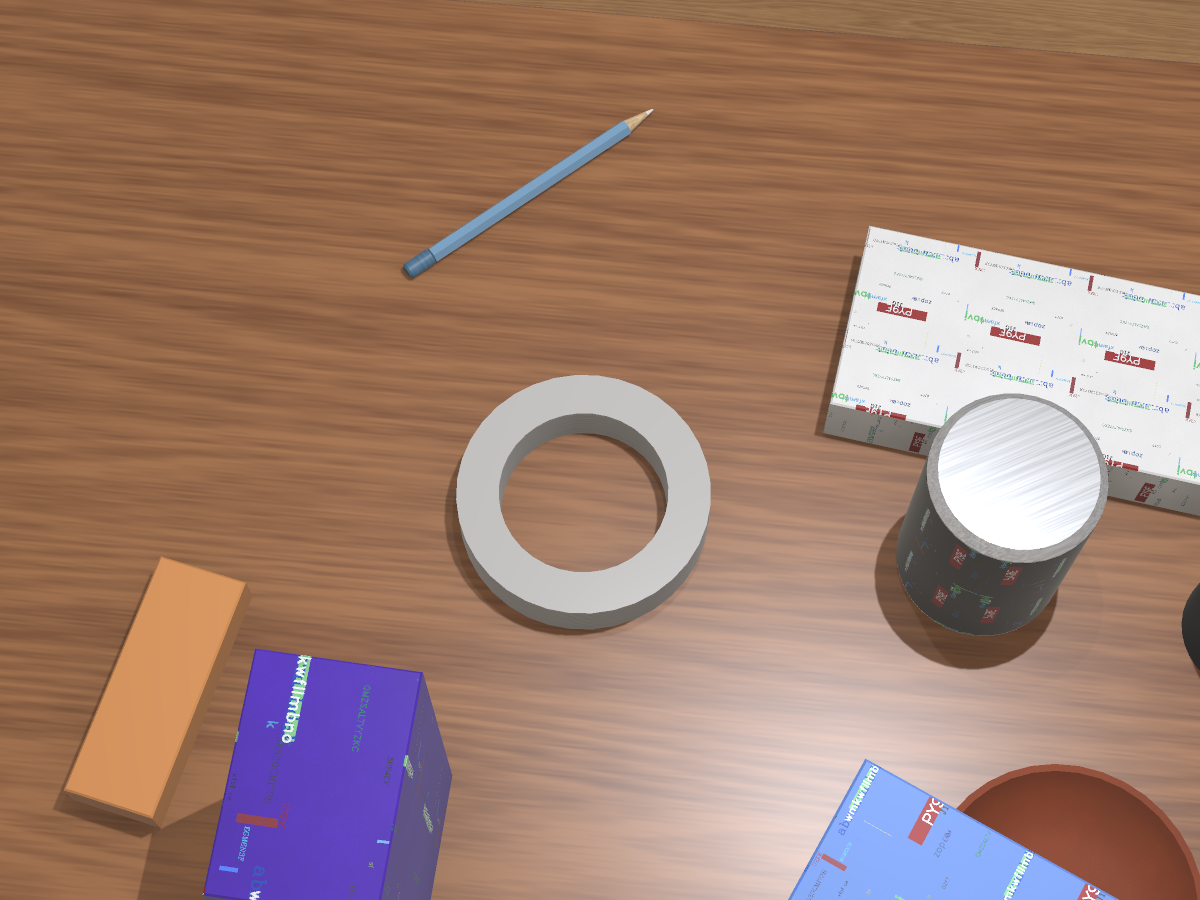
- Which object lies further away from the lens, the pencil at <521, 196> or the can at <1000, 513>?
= pencil
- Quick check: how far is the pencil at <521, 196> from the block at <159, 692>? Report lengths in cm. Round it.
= 29
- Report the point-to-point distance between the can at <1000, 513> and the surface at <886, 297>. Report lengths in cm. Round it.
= 15
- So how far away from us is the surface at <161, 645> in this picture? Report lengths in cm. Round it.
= 96
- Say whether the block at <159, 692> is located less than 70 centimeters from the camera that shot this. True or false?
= False.
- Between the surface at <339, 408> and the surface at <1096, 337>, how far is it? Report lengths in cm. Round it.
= 35
